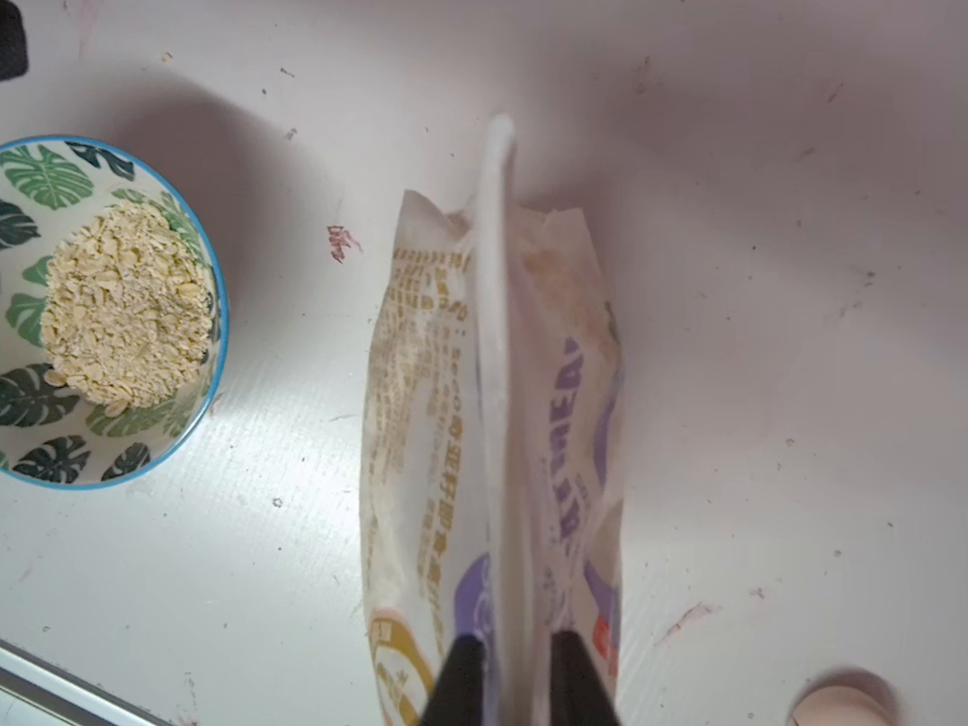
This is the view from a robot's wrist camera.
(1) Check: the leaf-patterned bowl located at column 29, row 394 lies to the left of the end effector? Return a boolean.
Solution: True
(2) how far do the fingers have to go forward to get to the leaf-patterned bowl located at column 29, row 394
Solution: Roughly 0.15 meters
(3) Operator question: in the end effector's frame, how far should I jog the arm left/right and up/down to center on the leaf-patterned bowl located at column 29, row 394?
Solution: Left by 0.20 meters / down by 0.05 meters
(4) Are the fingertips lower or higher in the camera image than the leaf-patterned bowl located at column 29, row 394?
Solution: Lower
